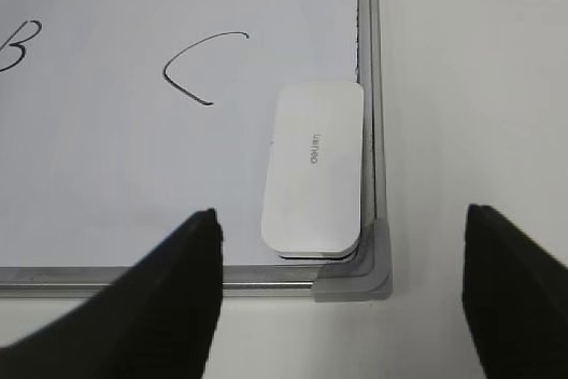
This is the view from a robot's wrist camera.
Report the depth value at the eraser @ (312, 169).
348 mm
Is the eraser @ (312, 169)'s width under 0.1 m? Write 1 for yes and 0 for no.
1
